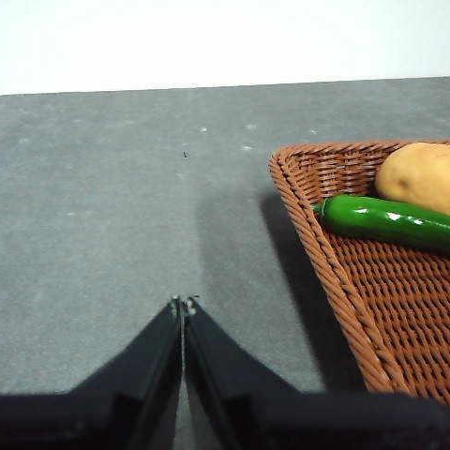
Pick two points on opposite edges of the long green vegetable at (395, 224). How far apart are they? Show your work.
True size: about 3.0 cm
Endpoints: (391, 242), (400, 203)
Size in the image = sqrt((400 - 391)^2 + (242 - 203)^2) = 40 px
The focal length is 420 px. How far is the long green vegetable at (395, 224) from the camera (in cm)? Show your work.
Distance from the camera = focal length * true size / size in the image = 420 * 3.0 / 40 = 31.5 cm
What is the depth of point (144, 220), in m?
0.39
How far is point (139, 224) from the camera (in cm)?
38.7
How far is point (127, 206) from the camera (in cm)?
41.4
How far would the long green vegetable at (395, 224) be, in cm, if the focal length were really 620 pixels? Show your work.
Distance from the camera = focal length * true size / size in the image = 620 * 3.0 / 40 = 46.5 cm
